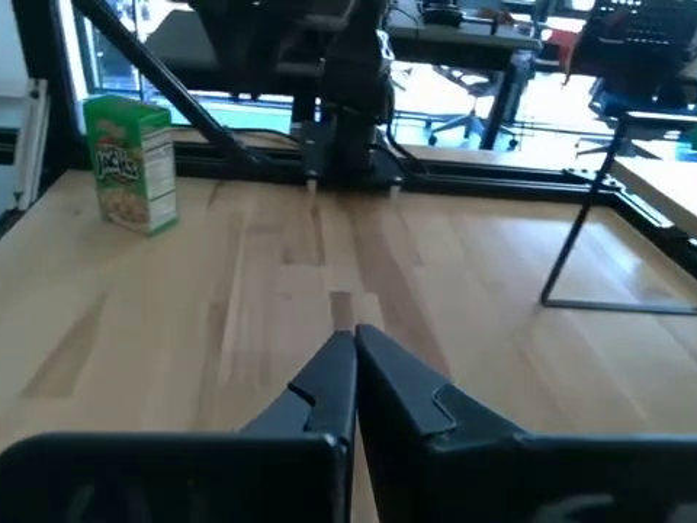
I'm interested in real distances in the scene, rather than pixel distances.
Could you work out the distance between point column 404, row 400 and point column 305, row 204?
510 mm
Could you work out the distance between point column 598, row 148 and point column 384, row 154?
3279 mm
Could you work out the distance between point column 617, row 368 and point column 182, row 284?
373 mm
For this image, determine the depth of point column 617, row 368.
401 mm
Is the camera more than 300 mm away from point column 305, row 204?
yes
